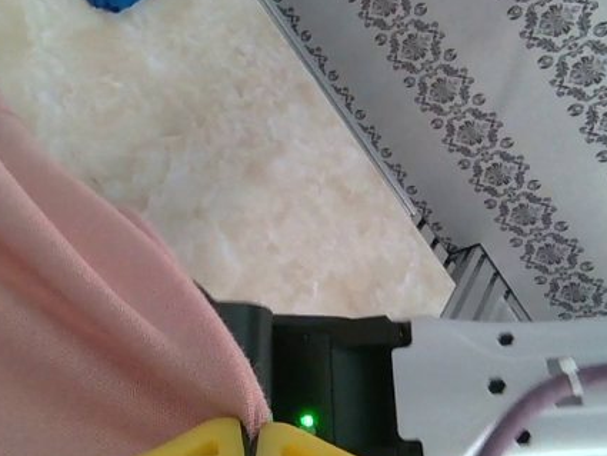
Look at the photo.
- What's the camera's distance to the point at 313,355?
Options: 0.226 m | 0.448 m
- 0.226 m
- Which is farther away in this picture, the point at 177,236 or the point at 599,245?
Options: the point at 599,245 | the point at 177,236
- the point at 599,245
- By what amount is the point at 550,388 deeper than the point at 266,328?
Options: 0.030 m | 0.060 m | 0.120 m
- 0.030 m
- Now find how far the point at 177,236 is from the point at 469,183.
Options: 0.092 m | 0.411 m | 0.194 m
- 0.411 m
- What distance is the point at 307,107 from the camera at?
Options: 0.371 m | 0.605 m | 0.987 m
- 0.605 m
